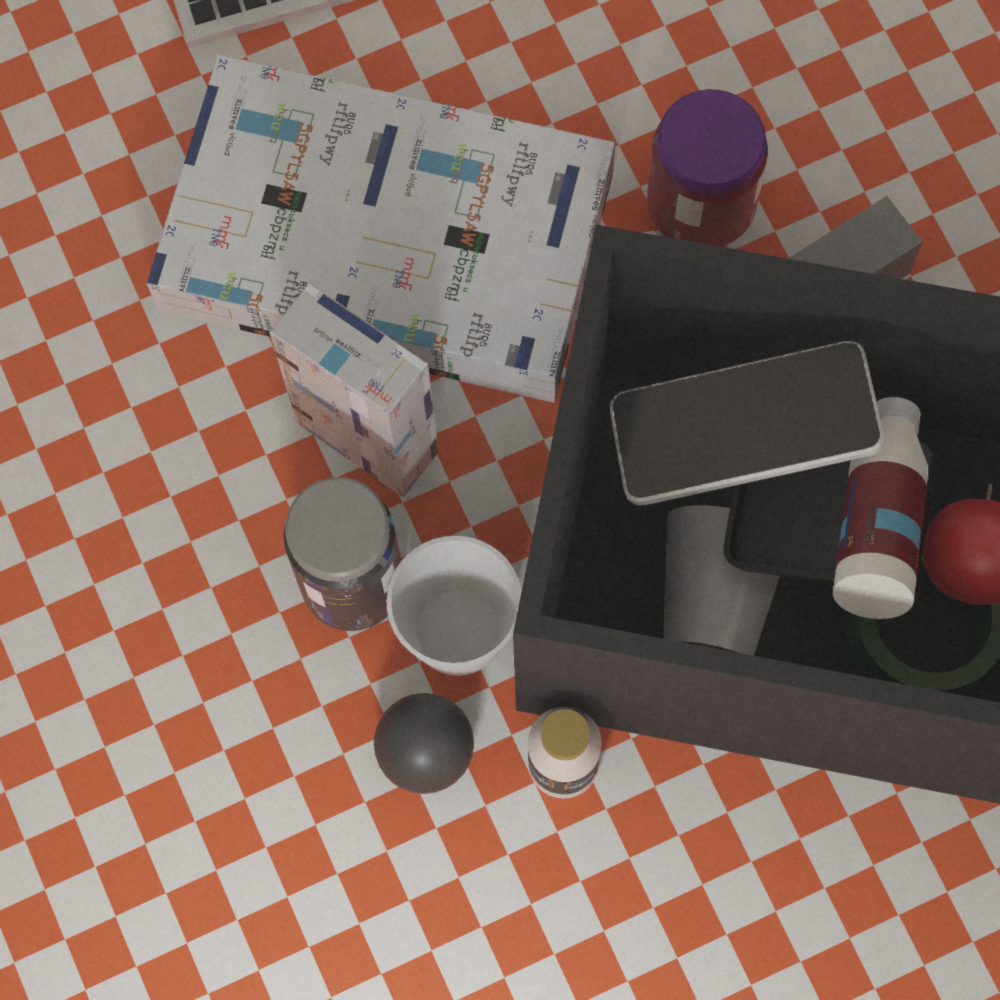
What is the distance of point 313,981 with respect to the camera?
1.56m

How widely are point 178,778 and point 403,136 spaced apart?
464mm

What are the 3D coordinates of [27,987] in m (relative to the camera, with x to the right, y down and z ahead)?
(-0.305, 0.315, 1.566)

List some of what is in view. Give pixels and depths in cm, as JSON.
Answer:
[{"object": "box", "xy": [357, 389], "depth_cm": 149.0}, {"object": "cup", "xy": [454, 603], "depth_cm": 163.1}]

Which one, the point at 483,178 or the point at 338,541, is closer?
the point at 338,541

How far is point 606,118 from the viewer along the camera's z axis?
68.37 inches

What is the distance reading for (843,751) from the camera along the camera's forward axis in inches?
60.32

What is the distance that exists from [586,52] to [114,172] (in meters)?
0.35

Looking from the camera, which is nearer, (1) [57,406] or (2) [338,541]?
(2) [338,541]

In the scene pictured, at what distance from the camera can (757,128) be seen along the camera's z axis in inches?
63.58

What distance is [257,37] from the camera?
1.76 meters

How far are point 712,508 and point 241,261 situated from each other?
36.5cm

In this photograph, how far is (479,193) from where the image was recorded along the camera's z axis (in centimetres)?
166.2

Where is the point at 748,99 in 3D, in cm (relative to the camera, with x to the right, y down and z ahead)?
(17.8, -28.7, 173.9)

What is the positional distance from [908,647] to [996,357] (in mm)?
217

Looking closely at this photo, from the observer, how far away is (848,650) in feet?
5.31

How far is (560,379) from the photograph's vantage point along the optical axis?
1679 millimetres

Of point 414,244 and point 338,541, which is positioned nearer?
point 338,541
